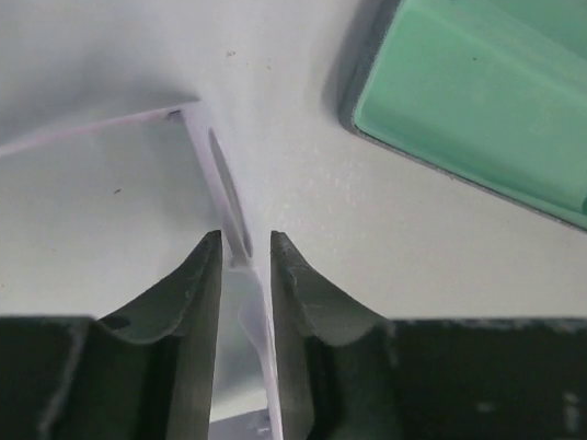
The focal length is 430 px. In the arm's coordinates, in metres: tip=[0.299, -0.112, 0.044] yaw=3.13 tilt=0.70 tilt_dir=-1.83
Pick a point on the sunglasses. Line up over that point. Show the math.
Sunglasses: at (207, 159)
Spot straight below the gripper: (230, 208)
Error right in the image ≈ -0.009 m
Error up in the image ≈ 0.022 m
Image right, in the arm's axes = (cos(yaw), sin(yaw)) = (cos(3.13), sin(3.13)) = (-1.000, 0.012)
Image up, in the arm's axes = (-sin(yaw), cos(yaw)) = (-0.012, -1.000)
Move = error right * image right + error up * image up = -0.009 * (-1.000, 0.012) + 0.022 * (-0.012, -1.000) = (0.009, -0.022) m
Goal = tip + move = (0.299, -0.112) + (0.009, -0.022) = (0.308, -0.134) m
Distance to move = sqrt(0.009^2 + (-0.022)^2) = 0.024 m
Already lined up (within 0.02 m)? 0.024 >= 0.02, so no
